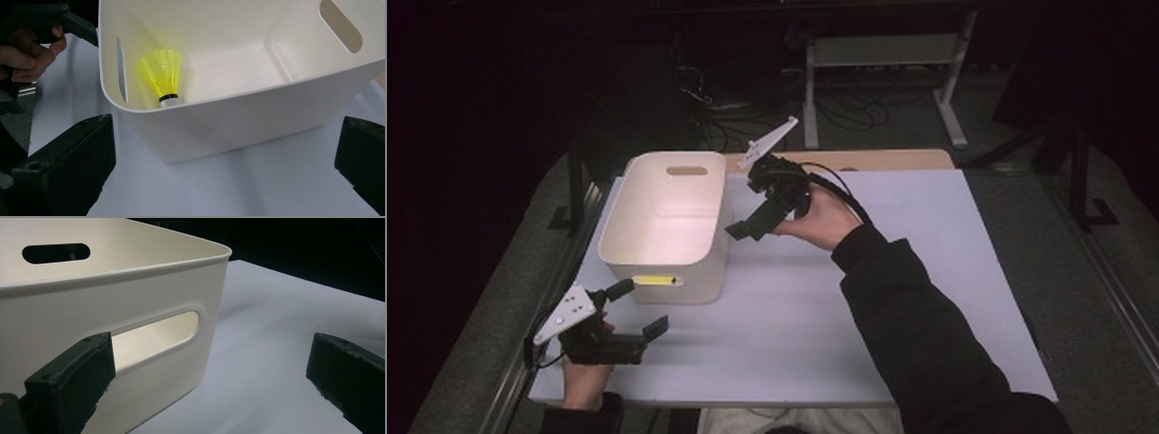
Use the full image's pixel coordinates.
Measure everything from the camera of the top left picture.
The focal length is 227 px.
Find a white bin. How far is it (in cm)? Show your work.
Position in the image: (251, 120)
Endpoints: (100, 71), (380, 71)
Span in the image = 380 - 100 = 280 px
Actual span: about 22.8 cm
Distance = focal length * actual span / span in the image = 227 * 22.8 / 280 = 18.5 cm
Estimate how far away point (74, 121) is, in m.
0.317
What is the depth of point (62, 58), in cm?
37.6
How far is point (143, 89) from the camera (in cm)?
27.9
